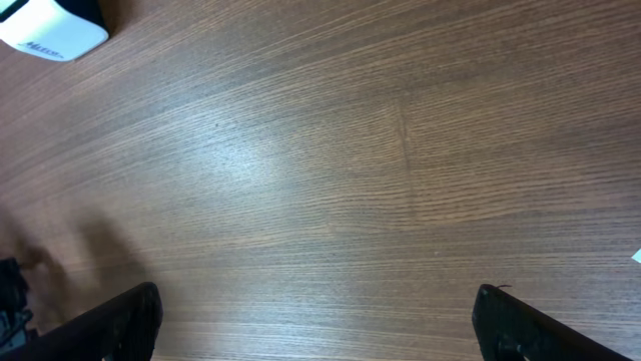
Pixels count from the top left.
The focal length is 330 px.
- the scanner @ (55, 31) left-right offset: 25.1 cm left
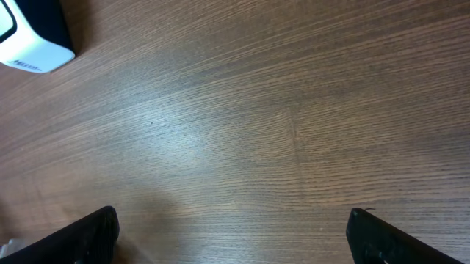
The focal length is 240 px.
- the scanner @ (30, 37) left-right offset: 24.2 cm left
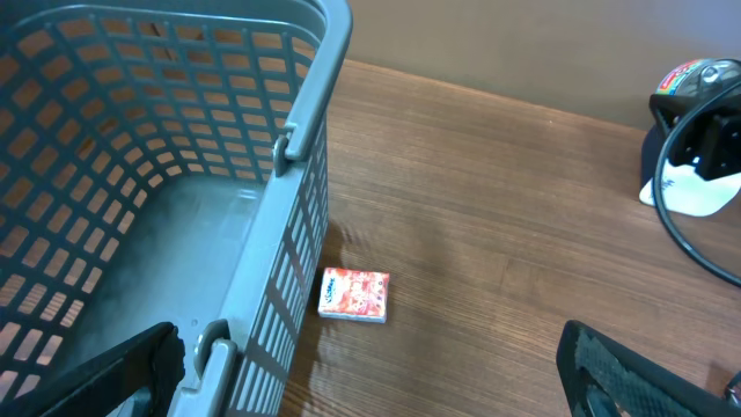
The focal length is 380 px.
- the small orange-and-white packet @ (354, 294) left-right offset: 1.8 cm left
